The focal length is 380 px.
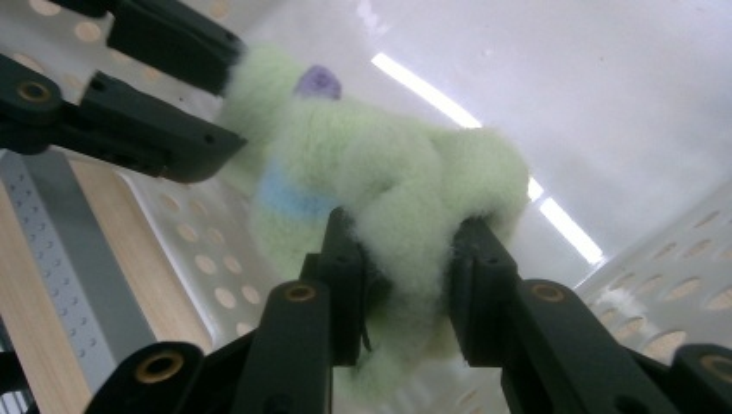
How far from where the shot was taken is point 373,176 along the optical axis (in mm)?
83

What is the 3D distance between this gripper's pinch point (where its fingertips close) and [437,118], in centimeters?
7.2

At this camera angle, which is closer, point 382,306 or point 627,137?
point 382,306

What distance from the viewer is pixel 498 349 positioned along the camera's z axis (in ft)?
0.238

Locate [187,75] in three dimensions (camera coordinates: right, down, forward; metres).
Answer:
(-0.055, -0.040, 0.114)

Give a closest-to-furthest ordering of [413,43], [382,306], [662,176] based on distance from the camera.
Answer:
[382,306] → [662,176] → [413,43]

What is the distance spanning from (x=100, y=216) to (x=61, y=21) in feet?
0.327

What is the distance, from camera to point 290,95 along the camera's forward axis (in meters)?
0.105

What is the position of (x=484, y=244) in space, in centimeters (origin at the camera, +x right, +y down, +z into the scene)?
(2.4, 0.8, 7.5)

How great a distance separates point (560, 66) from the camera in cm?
15.3

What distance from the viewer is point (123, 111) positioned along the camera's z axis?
81mm

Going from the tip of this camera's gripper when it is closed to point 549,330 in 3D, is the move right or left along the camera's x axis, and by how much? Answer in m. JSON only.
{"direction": "right", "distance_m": 0.019}

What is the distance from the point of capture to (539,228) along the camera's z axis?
14.6 cm

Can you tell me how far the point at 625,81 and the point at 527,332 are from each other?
133mm

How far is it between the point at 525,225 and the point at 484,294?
8.8cm

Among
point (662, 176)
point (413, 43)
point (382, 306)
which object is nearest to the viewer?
point (382, 306)

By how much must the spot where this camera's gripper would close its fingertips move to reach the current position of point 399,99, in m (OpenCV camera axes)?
(0.007, -0.055, 0.057)

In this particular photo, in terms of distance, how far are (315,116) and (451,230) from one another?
0.043 metres

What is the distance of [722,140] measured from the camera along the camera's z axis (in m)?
0.134

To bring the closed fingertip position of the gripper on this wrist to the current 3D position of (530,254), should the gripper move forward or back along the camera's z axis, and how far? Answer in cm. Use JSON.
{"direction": "forward", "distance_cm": 3.3}

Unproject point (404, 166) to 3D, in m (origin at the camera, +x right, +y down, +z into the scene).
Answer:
(0.009, -0.009, 0.082)

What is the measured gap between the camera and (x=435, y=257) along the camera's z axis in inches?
3.01

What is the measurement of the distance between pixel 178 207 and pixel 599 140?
19.2 cm

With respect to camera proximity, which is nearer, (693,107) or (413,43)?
(693,107)

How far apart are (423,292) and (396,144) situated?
33 millimetres

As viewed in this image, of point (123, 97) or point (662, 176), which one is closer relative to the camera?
point (123, 97)

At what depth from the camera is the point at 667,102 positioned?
0.140 metres
